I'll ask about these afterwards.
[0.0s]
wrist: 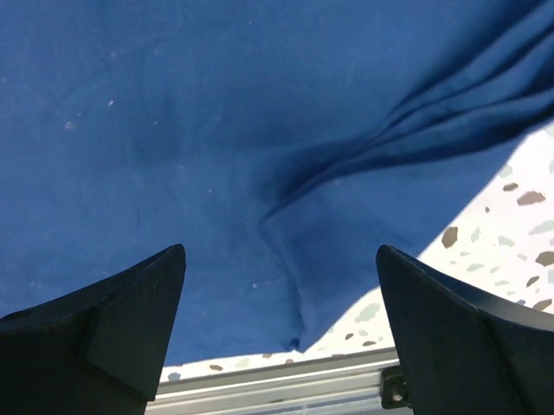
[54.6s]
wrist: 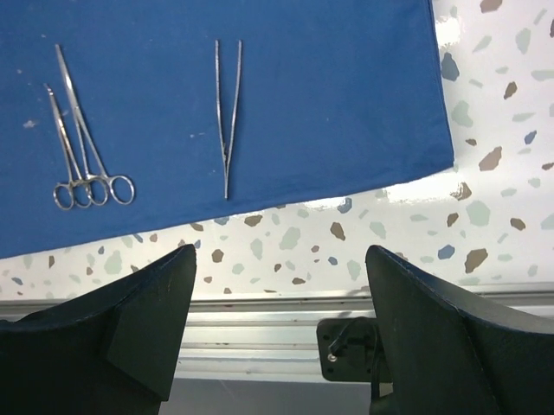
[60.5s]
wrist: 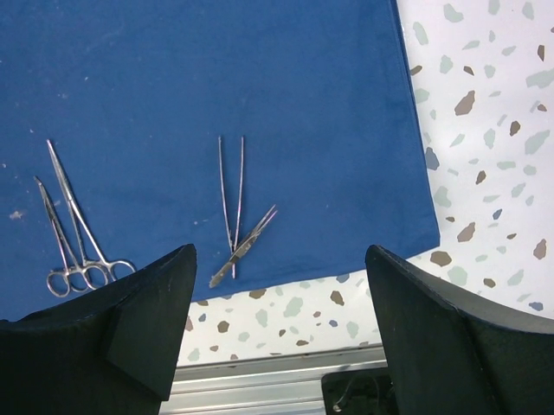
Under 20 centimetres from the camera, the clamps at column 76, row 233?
no
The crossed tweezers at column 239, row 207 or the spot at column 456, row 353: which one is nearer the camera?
the spot at column 456, row 353
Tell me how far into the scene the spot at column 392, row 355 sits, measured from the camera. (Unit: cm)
~11.5 centimetres
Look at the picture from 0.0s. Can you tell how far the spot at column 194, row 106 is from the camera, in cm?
~18.2 centimetres
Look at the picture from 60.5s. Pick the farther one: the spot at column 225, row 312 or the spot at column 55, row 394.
the spot at column 225, row 312
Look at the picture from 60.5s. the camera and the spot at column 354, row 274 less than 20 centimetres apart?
no
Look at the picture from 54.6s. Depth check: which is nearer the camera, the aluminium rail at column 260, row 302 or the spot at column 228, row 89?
the spot at column 228, row 89
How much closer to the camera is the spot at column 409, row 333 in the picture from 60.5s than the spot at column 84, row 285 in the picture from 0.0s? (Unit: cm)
14.8 centimetres
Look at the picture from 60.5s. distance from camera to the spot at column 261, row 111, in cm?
~29.2 centimetres
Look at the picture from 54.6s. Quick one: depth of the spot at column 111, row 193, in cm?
~35.1 centimetres
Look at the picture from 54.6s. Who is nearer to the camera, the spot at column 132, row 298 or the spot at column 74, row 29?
the spot at column 132, row 298
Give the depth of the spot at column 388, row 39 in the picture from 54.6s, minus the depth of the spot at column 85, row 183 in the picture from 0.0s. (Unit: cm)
5.3 centimetres
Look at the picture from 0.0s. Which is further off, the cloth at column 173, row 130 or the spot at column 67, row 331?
the cloth at column 173, row 130
